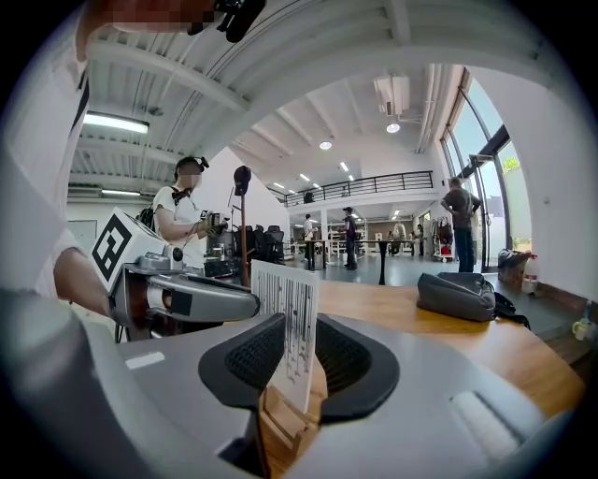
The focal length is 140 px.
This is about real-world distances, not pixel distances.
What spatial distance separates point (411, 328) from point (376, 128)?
6.084 metres

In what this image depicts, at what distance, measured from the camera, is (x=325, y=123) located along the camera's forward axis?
3.958m

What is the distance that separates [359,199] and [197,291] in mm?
6204

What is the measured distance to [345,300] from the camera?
0.588 metres

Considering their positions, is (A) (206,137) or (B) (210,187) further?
(B) (210,187)

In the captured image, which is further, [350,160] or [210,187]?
[350,160]

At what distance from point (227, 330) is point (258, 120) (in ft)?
7.132

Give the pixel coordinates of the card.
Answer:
(288, 327)

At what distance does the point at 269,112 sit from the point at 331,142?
441.4 cm

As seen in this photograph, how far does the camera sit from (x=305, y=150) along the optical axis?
16.866 ft

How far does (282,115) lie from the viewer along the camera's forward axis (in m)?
3.654

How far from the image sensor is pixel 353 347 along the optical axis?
0.199 feet

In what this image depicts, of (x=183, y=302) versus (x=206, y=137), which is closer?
(x=183, y=302)

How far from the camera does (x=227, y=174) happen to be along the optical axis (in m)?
2.948

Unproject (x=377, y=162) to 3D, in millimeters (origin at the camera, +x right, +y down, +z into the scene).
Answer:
(3115, -3210, 4783)

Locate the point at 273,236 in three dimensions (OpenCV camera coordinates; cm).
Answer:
(-63.6, -15.1, 341.1)

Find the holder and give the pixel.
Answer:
(286, 424)

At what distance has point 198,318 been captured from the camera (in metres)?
0.095

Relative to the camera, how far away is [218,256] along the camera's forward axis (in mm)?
1727
